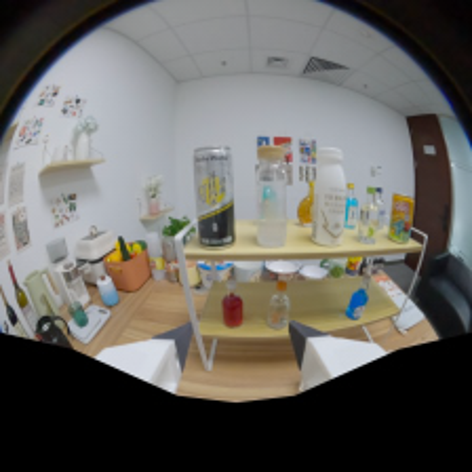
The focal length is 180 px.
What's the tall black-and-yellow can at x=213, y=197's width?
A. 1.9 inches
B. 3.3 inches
A
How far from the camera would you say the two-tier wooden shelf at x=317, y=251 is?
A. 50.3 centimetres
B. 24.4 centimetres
B
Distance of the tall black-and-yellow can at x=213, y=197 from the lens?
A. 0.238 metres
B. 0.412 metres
A
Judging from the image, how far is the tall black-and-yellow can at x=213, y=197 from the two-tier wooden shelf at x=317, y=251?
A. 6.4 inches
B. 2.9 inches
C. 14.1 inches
A
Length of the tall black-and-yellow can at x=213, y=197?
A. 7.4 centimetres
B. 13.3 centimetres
B
